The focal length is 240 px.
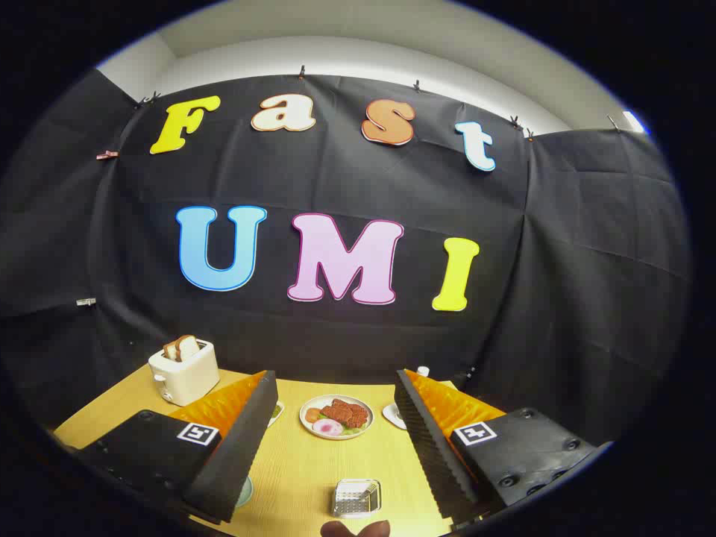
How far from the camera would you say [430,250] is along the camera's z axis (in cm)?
80.1

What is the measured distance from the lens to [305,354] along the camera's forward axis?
0.780m

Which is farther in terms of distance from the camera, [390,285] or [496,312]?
[496,312]

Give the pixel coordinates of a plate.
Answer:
(245,491)

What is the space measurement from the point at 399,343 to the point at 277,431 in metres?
0.530

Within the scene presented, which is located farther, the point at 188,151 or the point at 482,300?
the point at 482,300

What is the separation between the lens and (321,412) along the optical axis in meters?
0.565

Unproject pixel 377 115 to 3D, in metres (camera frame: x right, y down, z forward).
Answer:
(0.082, -0.629, 0.714)

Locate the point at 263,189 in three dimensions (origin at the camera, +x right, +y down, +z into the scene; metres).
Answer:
(-0.292, -0.291, 0.693)

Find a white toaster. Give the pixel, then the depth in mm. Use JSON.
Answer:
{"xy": [183, 369], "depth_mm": 474}

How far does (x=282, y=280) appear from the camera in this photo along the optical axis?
0.738m

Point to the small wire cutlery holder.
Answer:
(357,498)

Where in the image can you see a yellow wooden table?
[305,470]

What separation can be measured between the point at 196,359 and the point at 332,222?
24.76 inches

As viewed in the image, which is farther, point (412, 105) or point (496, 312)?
point (496, 312)

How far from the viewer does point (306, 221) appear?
0.726 meters

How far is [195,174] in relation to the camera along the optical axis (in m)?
0.643

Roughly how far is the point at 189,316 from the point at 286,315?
1.202 feet

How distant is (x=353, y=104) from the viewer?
69.5cm

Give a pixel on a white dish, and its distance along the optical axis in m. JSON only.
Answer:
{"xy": [392, 415], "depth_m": 0.569}

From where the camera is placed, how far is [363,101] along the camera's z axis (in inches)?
27.45

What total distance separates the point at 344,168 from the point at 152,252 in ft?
2.486
